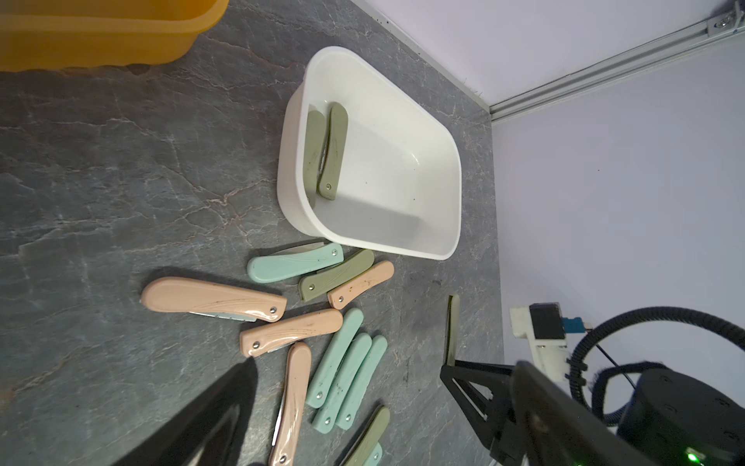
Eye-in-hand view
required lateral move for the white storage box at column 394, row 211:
right
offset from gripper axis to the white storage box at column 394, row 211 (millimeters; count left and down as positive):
[-27, 54]
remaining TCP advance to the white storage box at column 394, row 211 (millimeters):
273
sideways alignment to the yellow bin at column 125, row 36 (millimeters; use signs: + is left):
130
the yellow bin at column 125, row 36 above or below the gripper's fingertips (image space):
above
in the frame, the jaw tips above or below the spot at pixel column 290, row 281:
below
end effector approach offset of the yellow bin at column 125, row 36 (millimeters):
101
